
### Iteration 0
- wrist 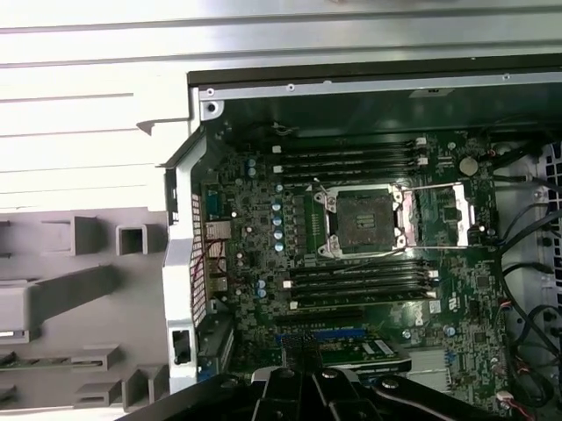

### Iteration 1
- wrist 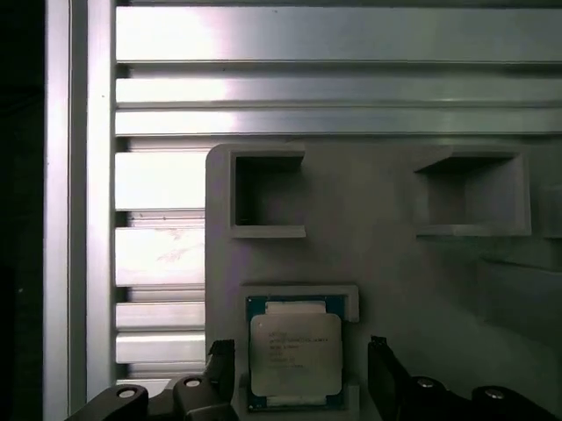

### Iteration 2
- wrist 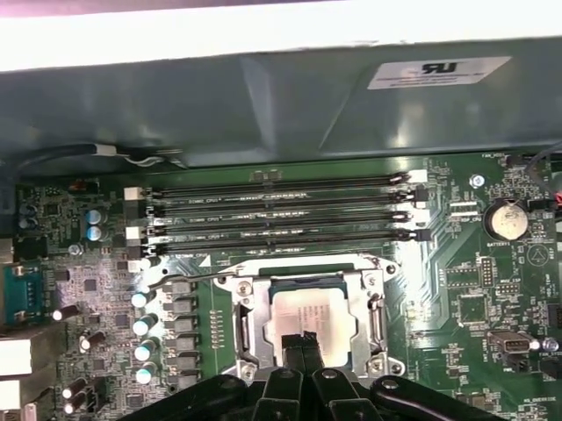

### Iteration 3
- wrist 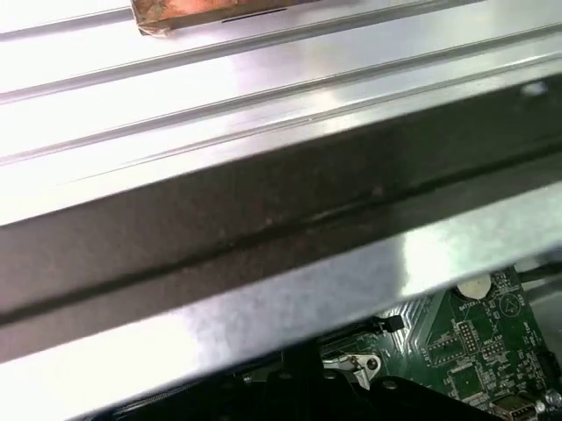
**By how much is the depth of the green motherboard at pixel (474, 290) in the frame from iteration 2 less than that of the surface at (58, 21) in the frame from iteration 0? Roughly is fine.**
19 centimeters

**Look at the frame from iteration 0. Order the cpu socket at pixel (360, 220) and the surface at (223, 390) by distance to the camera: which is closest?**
the surface at (223, 390)

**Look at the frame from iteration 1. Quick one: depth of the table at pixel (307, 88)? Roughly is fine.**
19 centimeters

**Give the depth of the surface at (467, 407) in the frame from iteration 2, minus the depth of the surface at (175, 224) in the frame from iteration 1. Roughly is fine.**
-9 centimeters

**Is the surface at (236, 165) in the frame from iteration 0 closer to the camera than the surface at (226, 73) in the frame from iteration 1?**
no

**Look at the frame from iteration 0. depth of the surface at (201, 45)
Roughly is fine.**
39 centimeters

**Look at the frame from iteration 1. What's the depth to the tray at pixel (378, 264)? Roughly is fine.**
18 centimeters

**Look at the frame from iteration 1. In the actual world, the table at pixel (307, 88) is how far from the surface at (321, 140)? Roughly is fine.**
3 centimeters

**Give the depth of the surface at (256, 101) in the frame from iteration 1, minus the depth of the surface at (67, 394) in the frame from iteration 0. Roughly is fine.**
-18 centimeters

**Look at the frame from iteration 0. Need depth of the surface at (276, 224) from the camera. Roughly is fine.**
35 centimeters

